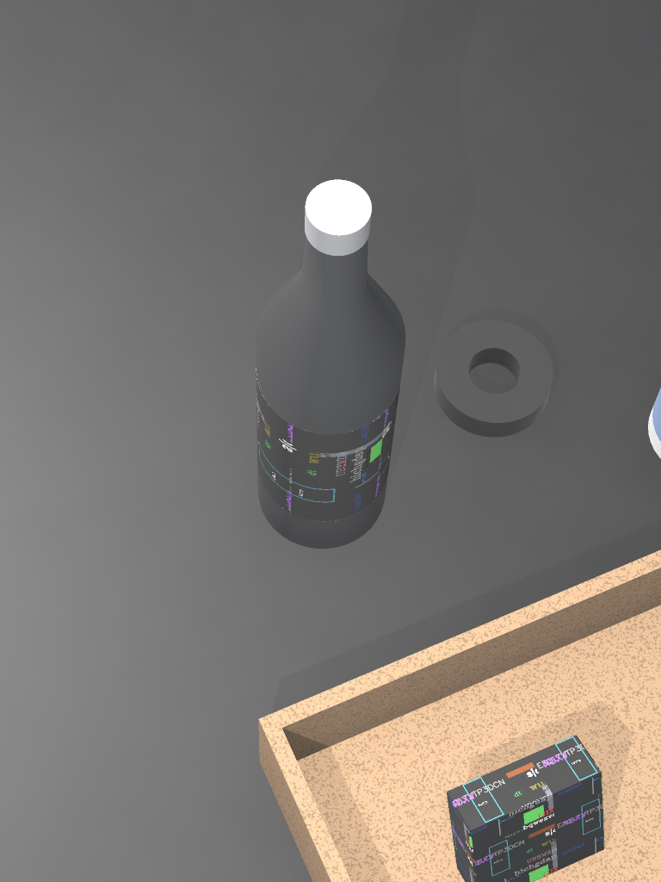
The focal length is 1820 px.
What's the z-distance of the box at <528, 816> from the camera?
Answer: The estimated depth of the box at <528, 816> from the camera is 93.1 cm.
Relative to the camera, is the spot at <453, 406> nearer than the bottle at <328, 381>?
Answer: no
Distance between the box at <528, 816> and the bottle at <328, 381> please
Answer: The distance from the box at <528, 816> to the bottle at <328, 381> is 24.7 cm.
Depth estimate for the spot at <249, 406>, please.
Answer: From the look of it, the spot at <249, 406> is 110.9 cm from the camera.
How long would a straight line from the spot at <453, 406> to the spot at <462, 717> be?
Answer: The direct distance between the spot at <453, 406> and the spot at <462, 717> works out to 19.0 cm.
